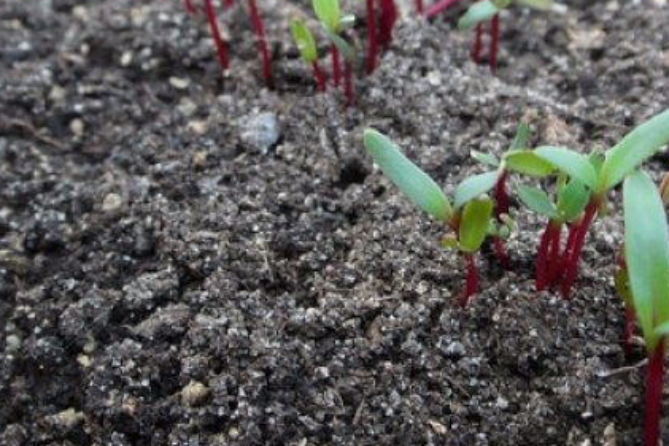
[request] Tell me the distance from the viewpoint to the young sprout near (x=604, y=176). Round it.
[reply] ~23 centimeters.
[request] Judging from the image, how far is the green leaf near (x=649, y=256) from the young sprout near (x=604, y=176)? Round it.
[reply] ~2 centimeters.
